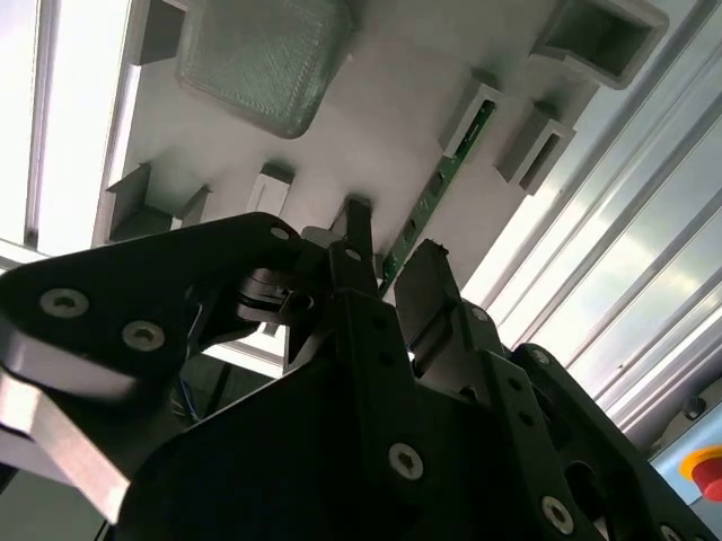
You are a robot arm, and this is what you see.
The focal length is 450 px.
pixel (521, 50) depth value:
21 centimeters.
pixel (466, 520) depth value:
7 centimeters.
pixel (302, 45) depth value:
8 centimeters.
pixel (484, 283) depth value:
28 centimeters.
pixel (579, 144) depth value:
24 centimeters.
